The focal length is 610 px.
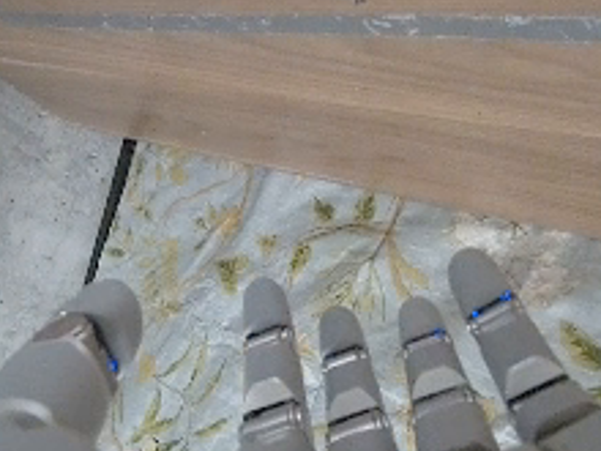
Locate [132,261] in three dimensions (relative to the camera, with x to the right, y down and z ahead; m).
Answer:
(-0.231, 0.048, 0.824)

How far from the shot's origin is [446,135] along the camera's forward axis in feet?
1.513

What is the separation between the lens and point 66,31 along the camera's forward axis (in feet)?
1.908

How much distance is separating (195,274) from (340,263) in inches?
8.12

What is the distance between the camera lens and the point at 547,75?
13.69 inches

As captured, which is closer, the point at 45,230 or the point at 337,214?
the point at 337,214

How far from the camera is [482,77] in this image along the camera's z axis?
0.376 m

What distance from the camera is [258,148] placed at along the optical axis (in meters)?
0.674

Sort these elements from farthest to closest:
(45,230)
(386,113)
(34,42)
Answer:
(45,230) > (34,42) > (386,113)

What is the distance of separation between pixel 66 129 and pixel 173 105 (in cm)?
35.7

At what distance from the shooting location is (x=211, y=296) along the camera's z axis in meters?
0.711

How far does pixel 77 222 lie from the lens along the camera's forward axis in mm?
963

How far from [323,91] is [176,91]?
7.70 inches

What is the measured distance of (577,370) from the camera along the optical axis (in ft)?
1.529

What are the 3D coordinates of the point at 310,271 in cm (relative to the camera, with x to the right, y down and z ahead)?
(0.9, 4.8, 64.2)

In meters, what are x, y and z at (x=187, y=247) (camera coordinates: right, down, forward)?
(-0.145, 0.029, 0.769)

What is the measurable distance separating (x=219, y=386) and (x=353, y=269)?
0.192 meters

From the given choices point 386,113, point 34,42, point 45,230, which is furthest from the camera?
point 45,230

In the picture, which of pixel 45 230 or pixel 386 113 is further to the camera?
pixel 45 230

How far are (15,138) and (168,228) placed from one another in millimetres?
267

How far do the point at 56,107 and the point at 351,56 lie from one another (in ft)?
1.938

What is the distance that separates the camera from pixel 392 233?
0.611 meters
